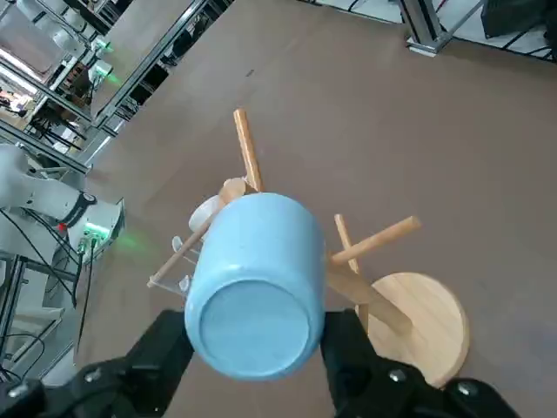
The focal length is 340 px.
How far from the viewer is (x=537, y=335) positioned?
0.36 m

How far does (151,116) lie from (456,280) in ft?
4.70

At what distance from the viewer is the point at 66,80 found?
548.6 cm

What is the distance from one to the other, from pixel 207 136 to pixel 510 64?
797 millimetres

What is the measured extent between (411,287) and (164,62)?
400.3 cm

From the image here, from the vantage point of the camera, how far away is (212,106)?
1.14 m

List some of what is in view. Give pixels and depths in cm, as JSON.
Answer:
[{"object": "blue IKEA cup", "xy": [253, 288], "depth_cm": 11.7}, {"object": "wooden cup rack", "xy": [417, 313], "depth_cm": 42.7}]

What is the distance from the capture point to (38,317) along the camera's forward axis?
9.867 feet

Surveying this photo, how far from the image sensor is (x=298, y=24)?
103.8 cm

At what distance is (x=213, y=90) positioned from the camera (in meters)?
1.20

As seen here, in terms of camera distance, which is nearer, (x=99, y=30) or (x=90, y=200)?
(x=90, y=200)

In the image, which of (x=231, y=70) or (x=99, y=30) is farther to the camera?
(x=99, y=30)

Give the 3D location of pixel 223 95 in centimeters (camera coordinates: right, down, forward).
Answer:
(-19.6, -39.6, 113.4)

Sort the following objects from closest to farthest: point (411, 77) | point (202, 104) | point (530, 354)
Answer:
point (530, 354) < point (411, 77) < point (202, 104)

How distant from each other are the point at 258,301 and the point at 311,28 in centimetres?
103.7

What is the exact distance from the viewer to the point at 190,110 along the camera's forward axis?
4.112ft

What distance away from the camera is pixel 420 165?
54.3cm

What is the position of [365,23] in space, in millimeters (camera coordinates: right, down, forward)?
(206, -463, 821)
